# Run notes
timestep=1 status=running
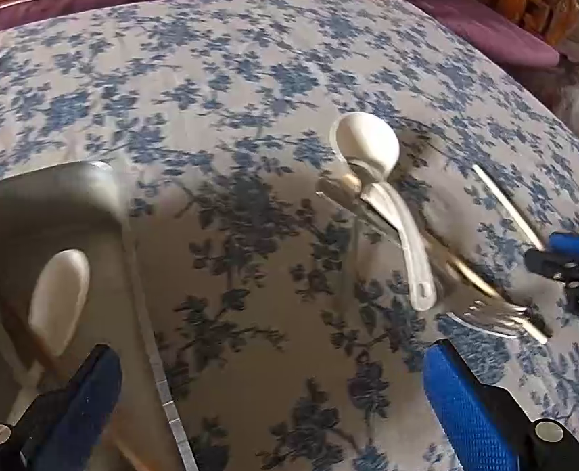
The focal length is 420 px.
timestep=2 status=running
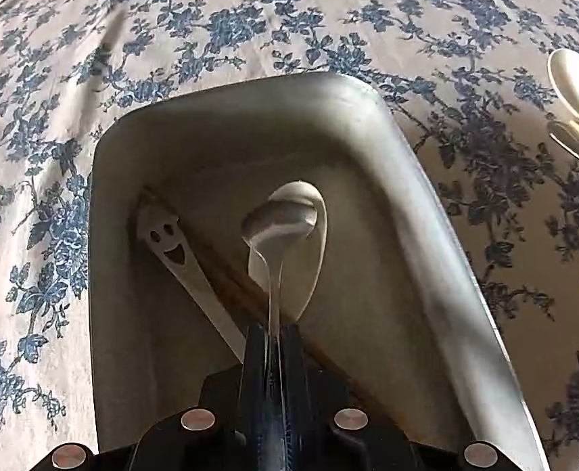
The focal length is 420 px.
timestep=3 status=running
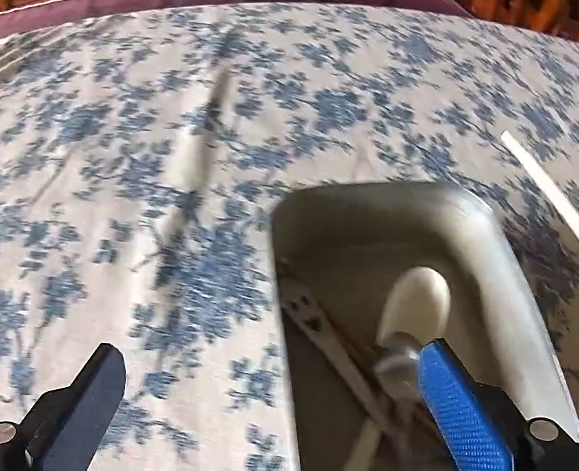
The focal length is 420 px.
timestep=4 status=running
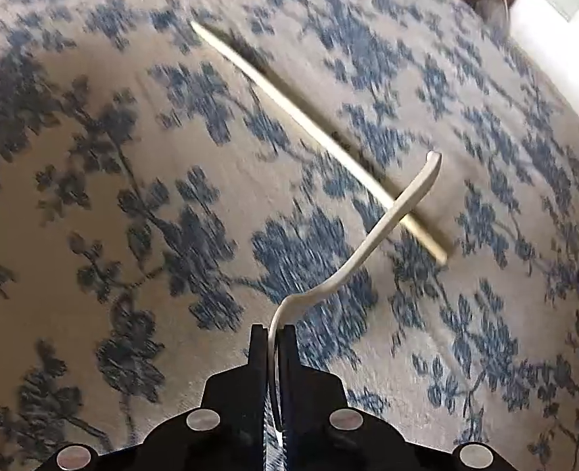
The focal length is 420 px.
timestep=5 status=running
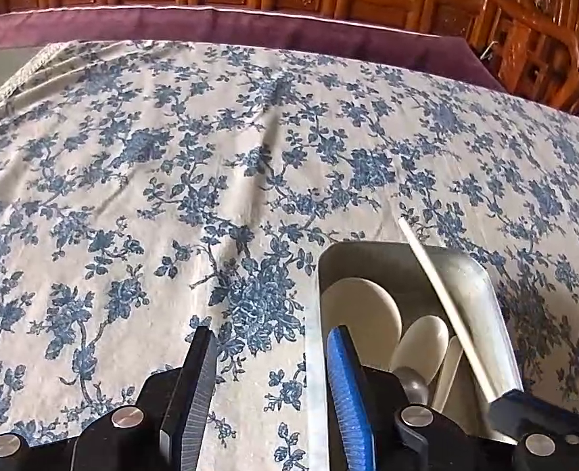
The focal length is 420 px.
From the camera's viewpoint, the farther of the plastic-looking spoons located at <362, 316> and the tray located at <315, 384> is the plastic-looking spoons.
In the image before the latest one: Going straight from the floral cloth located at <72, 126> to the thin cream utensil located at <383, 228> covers 15 cm.
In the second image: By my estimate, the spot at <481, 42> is 29 cm from the camera.
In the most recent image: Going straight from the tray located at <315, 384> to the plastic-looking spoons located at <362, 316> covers 6 cm.
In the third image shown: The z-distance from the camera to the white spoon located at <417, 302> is 21 cm.
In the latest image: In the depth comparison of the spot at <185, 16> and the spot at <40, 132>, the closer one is the spot at <40, 132>.
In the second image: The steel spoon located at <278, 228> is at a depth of 17 cm.
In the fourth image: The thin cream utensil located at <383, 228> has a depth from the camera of 18 cm.
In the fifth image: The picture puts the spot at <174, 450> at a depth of 8 cm.
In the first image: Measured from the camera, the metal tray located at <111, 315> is 22 cm away.
